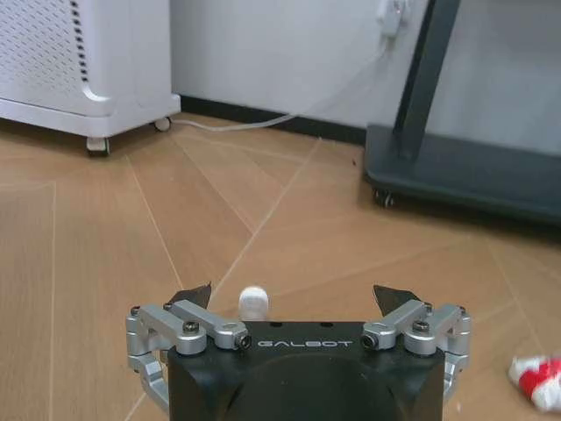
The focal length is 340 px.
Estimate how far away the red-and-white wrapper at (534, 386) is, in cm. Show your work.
True size ≈ 4.3 cm
Edge pixels: (534, 358), (534, 403)
Size in the image = 403 - 358 = 45 px
Distance from the camera = focal length * true size / size in the image = 340 * 4.3 / 45 = 32.5 cm
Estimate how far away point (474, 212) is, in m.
0.73
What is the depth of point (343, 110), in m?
1.05
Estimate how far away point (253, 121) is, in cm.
114.1
